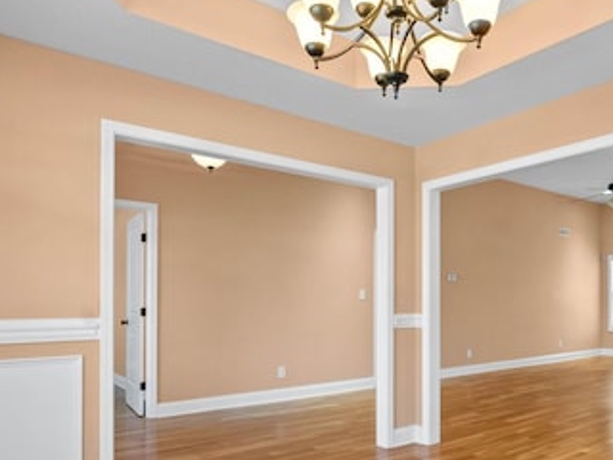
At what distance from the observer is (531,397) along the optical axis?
5.51m

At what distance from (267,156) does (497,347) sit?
5651mm

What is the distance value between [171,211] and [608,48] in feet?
14.2

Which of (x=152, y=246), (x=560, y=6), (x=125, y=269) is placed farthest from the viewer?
(x=125, y=269)

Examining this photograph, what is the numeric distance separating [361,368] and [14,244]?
4.59m

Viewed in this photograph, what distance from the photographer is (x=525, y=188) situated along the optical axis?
843cm

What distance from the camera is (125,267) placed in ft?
22.6

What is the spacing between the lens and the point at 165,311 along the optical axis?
5.50 m

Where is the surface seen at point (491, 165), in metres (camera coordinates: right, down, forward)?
(1.43, -0.49, 3.79)

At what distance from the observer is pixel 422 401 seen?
418cm

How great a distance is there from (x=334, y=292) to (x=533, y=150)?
3.63 m

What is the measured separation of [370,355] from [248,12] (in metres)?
4.80

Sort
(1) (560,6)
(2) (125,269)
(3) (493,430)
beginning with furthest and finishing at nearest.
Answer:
1. (2) (125,269)
2. (3) (493,430)
3. (1) (560,6)

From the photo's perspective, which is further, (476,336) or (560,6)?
(476,336)

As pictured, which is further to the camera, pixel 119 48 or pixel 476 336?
pixel 476 336

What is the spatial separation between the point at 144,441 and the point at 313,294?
2.61 m

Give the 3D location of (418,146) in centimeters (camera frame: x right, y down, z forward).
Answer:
(102, -73, 452)

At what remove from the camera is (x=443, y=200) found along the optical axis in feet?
24.1

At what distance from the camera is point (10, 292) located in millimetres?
2999

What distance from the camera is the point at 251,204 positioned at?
6106 millimetres

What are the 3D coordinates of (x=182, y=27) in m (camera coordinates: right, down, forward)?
(-0.58, -1.00, 2.91)

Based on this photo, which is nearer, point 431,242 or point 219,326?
point 431,242

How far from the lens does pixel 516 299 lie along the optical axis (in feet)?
26.3
